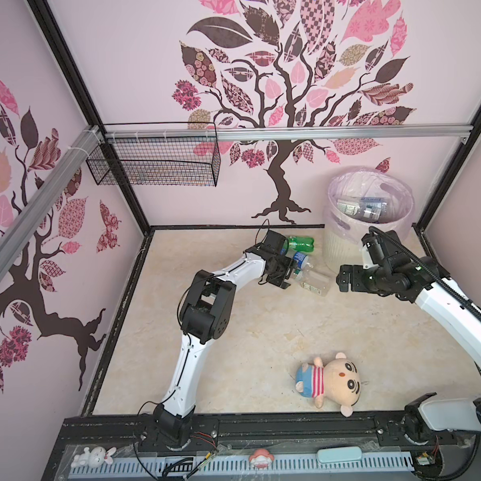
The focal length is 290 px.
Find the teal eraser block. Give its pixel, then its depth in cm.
(352, 452), 69.3 cm
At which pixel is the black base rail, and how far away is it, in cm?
(275, 446), 73.6 cm
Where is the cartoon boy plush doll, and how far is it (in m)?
(337, 382), 0.763 m
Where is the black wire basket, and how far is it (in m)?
(150, 152), 0.951 m
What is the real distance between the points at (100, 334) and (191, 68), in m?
0.853
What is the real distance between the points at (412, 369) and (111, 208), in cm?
109.8
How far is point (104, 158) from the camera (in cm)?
97.8
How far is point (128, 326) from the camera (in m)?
0.952
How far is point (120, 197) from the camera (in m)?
1.081
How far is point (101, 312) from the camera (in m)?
0.956
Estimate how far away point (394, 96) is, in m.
0.889
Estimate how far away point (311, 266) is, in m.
1.048
